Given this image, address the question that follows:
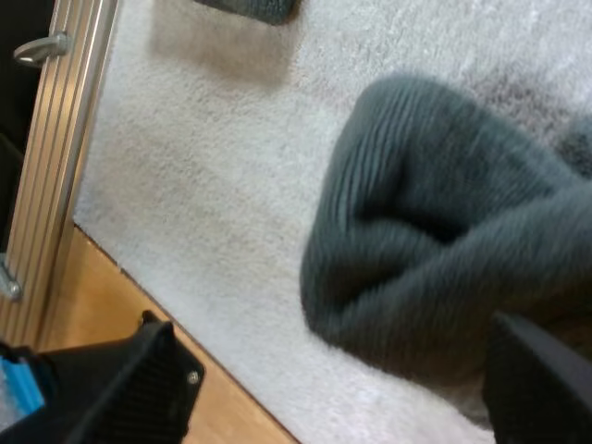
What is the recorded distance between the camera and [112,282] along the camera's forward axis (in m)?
0.44

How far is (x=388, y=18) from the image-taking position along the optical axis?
27.1 centimetres

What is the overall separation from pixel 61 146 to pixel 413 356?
394mm

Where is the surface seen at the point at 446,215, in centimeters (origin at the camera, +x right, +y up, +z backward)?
(4.3, 0.5, -16.9)

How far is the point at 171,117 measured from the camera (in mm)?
385

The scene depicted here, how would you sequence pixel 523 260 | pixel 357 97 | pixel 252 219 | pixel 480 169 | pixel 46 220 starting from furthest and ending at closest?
1. pixel 46 220
2. pixel 252 219
3. pixel 357 97
4. pixel 480 169
5. pixel 523 260

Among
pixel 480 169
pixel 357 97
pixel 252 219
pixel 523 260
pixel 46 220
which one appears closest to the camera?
pixel 523 260

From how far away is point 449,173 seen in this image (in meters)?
0.17

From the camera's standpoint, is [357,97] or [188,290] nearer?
[357,97]

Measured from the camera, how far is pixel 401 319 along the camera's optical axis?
0.15m

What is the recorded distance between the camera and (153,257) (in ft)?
1.31

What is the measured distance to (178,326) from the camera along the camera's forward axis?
0.38 meters

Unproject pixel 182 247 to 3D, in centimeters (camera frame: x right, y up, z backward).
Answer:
(-8.0, -1.1, -37.8)

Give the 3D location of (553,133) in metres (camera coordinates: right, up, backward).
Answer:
(0.098, 0.038, -0.221)

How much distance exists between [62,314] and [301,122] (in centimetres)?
31.2

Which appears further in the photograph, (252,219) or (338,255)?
(252,219)

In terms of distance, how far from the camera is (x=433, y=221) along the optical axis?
16.9cm

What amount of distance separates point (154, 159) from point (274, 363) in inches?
6.75

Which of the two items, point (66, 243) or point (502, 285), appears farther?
point (66, 243)

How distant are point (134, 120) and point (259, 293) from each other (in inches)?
6.88

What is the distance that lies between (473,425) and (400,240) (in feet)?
0.41

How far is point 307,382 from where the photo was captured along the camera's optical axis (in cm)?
30.6
